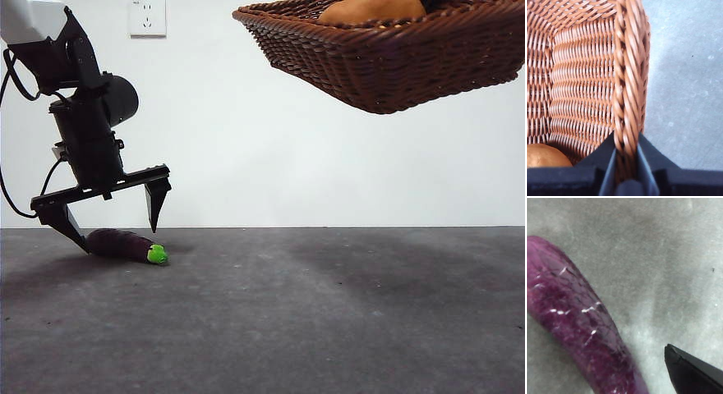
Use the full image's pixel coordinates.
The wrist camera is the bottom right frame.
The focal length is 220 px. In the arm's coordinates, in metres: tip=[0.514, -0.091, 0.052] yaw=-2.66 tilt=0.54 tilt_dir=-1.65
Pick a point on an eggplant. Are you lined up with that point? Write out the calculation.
Eggplant: at (574, 326)
Spot straight below the gripper: (592, 352)
Gap right in the image ≈ -0.013 m
Gap up in the image ≈ 0.016 m
Image right, in the arm's axes = (cos(yaw), sin(yaw)) = (cos(-2.66), sin(-2.66)) = (-0.886, -0.463)
Image up, in the arm's axes = (-sin(yaw), cos(yaw)) = (0.463, -0.886)
Move = gap right × image right + gap up × image up = -0.013 × (-0.886, -0.463) + 0.016 × (0.463, -0.886) = (0.019, -0.008) m
Goal = tip + move = (0.514, -0.091) + (0.019, -0.008) = (0.533, -0.099) m
Distance to move = √(0.019² + (-0.008)²) = 0.021 m
Lined up (within 0.02 m)? 0.021 ≥ 0.02, so no
